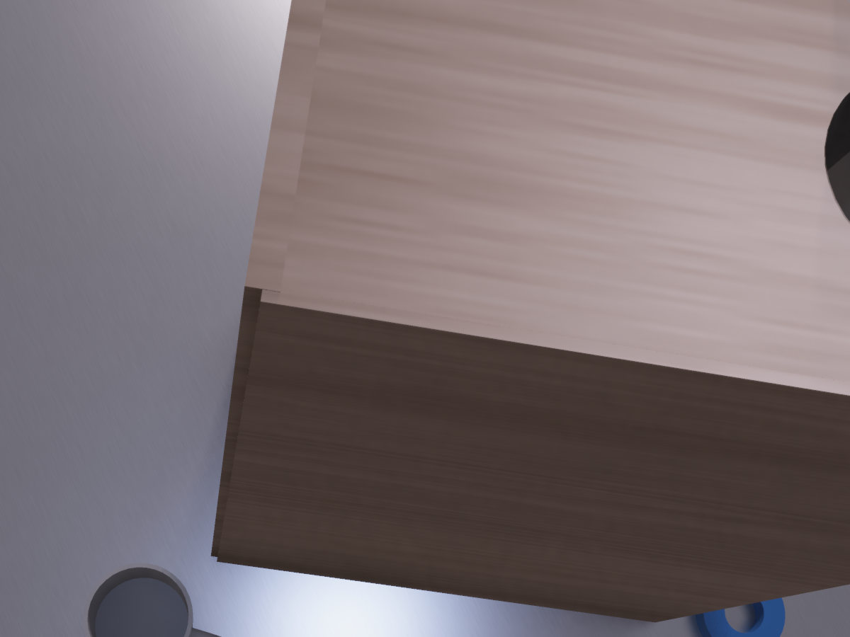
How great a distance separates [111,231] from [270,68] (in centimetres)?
19.2

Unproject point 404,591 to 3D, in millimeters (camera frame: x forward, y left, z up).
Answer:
(1109, 16, -209)

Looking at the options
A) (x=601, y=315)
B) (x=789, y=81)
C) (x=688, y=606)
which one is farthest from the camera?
(x=688, y=606)

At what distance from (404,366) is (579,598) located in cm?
62.0

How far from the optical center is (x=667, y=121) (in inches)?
17.20

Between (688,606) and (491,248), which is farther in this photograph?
(688,606)

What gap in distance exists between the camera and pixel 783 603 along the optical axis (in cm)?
113.3

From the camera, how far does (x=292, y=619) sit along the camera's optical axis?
3.579ft

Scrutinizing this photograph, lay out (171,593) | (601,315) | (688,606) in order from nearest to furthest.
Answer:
(601,315) < (688,606) < (171,593)

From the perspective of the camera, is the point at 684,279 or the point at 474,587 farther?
the point at 474,587

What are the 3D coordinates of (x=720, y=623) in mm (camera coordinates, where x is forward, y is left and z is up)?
(1121, -229, -236)

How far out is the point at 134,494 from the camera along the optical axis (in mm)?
1097

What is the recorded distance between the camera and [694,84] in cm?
44.1

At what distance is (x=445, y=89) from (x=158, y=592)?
2.403 ft

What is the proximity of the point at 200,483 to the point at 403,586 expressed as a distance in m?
0.173

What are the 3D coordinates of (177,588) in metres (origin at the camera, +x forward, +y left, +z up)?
(1.038, 0.177, -0.194)

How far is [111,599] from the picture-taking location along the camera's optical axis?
1071 millimetres

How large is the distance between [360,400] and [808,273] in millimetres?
162

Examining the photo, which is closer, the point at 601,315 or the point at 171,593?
the point at 601,315

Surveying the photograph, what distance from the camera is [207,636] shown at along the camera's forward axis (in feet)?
3.299

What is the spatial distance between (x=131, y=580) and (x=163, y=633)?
0.151 feet

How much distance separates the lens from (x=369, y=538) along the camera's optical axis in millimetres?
857

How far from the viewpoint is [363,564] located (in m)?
0.992
